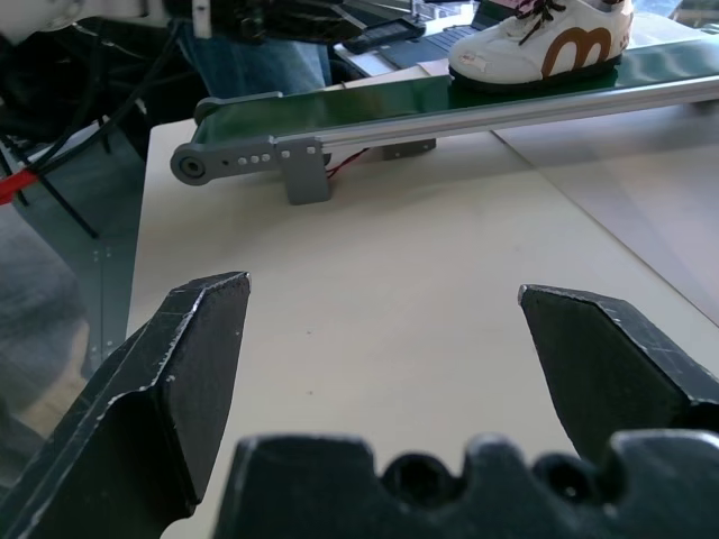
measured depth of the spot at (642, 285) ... 29.2 centimetres.
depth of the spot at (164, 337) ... 6.7 centimetres.
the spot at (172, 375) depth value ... 6.1 centimetres.
